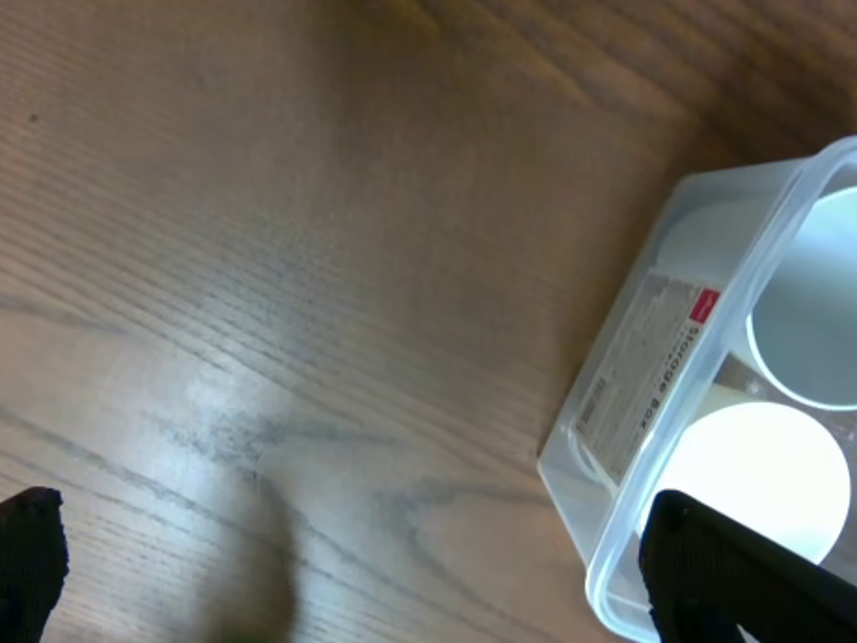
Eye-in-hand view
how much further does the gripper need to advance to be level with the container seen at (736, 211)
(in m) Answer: 0.141
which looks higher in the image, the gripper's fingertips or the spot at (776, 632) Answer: the gripper's fingertips
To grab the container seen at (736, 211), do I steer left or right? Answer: right
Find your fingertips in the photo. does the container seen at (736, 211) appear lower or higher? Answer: higher
